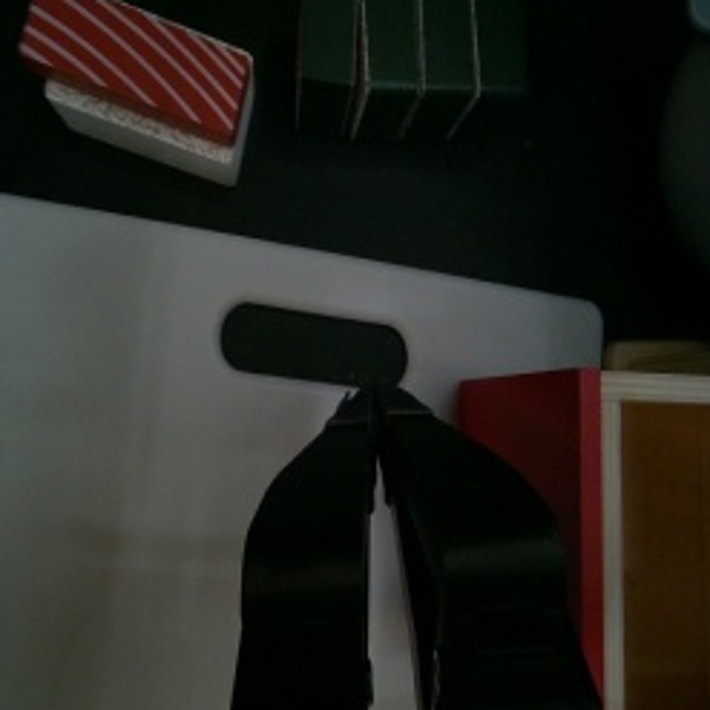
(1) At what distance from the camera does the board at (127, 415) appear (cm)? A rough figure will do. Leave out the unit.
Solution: 19
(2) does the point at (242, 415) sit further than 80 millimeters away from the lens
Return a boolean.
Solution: true
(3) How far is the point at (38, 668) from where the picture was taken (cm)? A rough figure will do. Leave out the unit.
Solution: 17
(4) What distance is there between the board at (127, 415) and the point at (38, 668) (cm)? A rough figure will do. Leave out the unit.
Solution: 8
